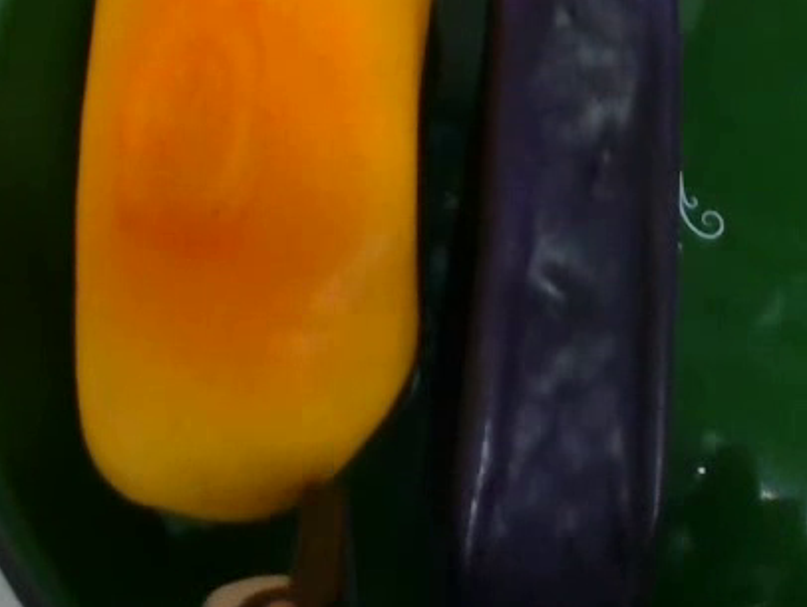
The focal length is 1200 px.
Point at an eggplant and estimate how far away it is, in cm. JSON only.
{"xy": [567, 369], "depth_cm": 18.6}
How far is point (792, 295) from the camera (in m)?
0.225
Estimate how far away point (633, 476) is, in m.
0.187
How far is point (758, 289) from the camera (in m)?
0.225
